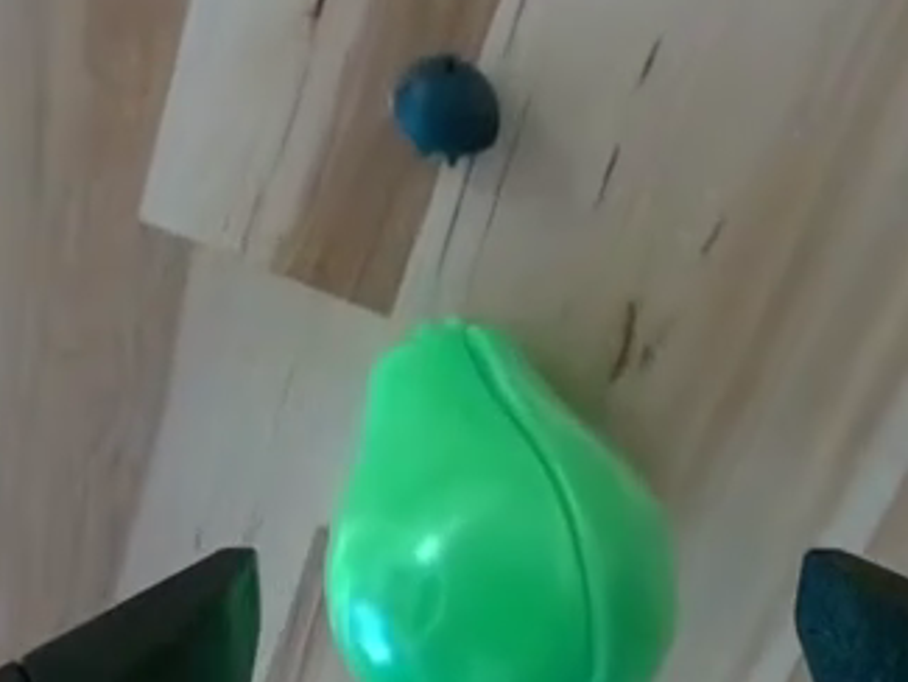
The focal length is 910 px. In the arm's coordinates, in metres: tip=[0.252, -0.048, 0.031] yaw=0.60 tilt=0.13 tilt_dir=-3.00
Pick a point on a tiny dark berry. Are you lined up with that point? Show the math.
Tiny dark berry: at (445, 110)
Spot straight below the gripper: (552, 579)
Offset right in the picture ≈ -0.018 m
Offset up in the picture ≈ 0.057 m
Picture right, in the arm's axes = (cos(yaw), sin(yaw)) = (cos(0.60), sin(0.60)) = (0.825, 0.565)
Picture up, in the arm's axes = (-sin(yaw), cos(yaw)) = (-0.565, 0.825)
Move = offset right * picture right + offset up * picture up = -0.018 * (0.825, 0.565) + 0.057 * (-0.565, 0.825) = (-0.047, 0.037) m
New position = tip + move = (0.252, -0.048) + (-0.047, 0.037) = (0.205, -0.011) m
Length of the move = sqrt((-0.047)^2 + 0.037^2) = 0.060 m
Lined up (within 0.02 m)? 0.060 >= 0.02, so no
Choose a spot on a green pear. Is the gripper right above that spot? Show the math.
Green pear: at (495, 543)
Spot straight below the gripper: (552, 579)
Offset right in the picture ≈ -0.007 m
Offset up in the picture ≈ 0.004 m
Picture right, in the arm's axes = (cos(yaw), sin(yaw)) = (cos(0.60), sin(0.60)) = (0.825, 0.565)
Picture up, in the arm's axes = (-sin(yaw), cos(yaw)) = (-0.565, 0.825)
Move = offset right * picture right + offset up * picture up = -0.007 * (0.825, 0.565) + 0.004 * (-0.565, 0.825) = (-0.008, -0.001) m
New position = tip + move = (0.252, -0.048) + (-0.008, -0.001) = (0.244, -0.049) m
Length of the move = sqrt((-0.008)^2 + (-0.001)^2) = 0.008 m
Lined up (within 0.02 m)? 0.008 < 0.02, so yes
